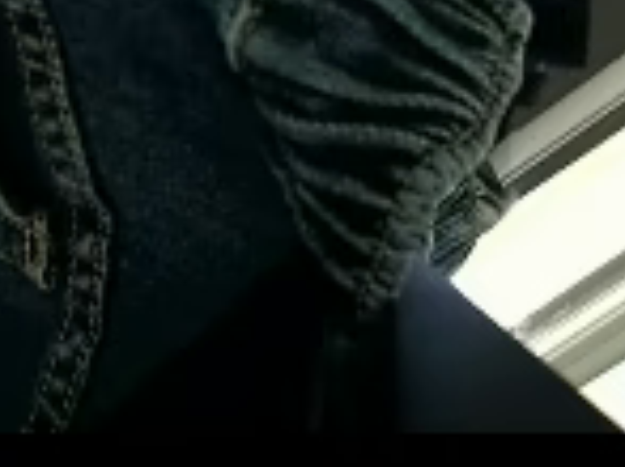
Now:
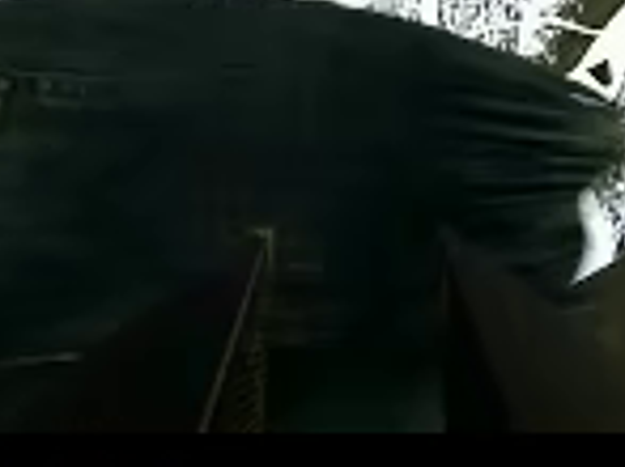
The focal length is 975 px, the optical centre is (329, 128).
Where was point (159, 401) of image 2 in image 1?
on the gripper
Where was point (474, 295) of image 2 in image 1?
on the gripper
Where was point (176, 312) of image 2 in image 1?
on the gripper
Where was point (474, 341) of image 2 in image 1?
on the gripper
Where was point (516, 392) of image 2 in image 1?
on the gripper
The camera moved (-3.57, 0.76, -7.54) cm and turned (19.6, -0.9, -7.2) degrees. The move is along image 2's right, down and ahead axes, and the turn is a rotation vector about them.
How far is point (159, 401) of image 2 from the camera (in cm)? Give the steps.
Match in image 1: it moves with the camera, so can't triangulate
Estimated depth ~ 10.7 cm
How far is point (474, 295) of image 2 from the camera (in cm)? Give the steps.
Match in image 1: it moves with the camera, so can't triangulate
Estimated depth ~ 13.8 cm
